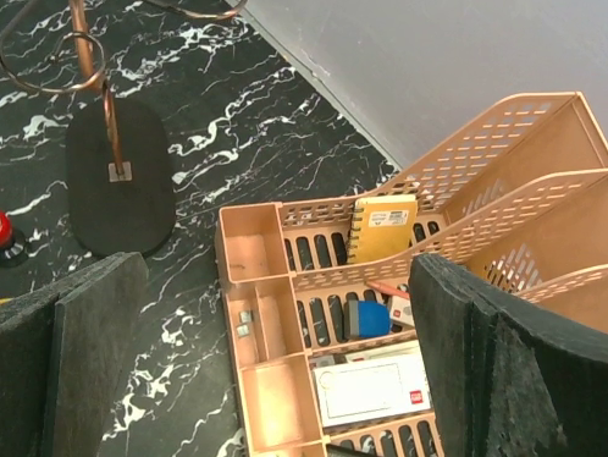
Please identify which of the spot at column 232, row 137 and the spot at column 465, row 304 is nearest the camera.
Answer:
The spot at column 465, row 304
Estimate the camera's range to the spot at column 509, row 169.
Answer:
21.0 in
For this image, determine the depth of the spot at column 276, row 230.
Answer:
21.0 in
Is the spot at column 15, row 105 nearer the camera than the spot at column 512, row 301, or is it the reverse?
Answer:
The spot at column 512, row 301
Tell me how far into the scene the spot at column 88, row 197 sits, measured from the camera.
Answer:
21.9 in
